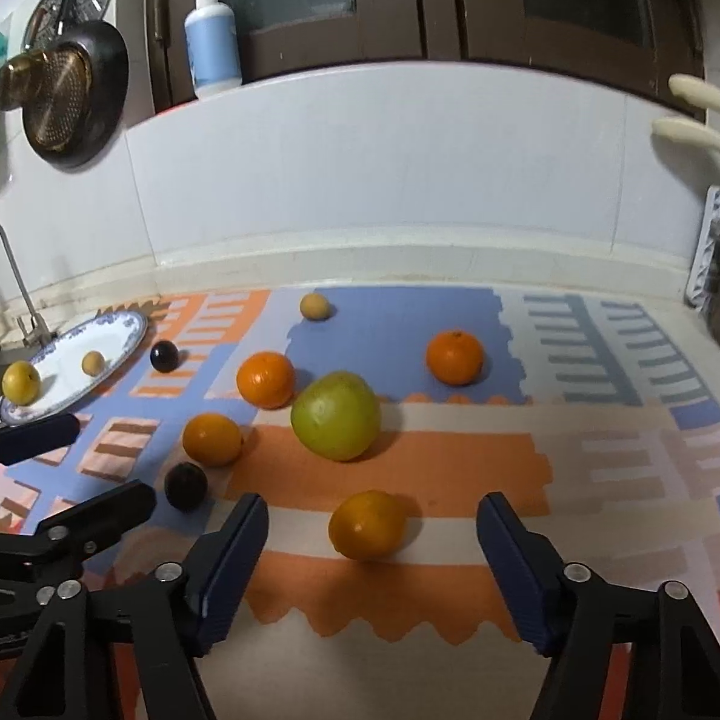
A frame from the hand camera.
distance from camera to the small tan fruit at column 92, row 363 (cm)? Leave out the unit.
29.7
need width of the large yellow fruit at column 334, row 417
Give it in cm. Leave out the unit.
4.7
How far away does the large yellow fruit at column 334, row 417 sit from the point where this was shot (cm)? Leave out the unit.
18.9
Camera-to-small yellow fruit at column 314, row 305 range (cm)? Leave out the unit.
33.4
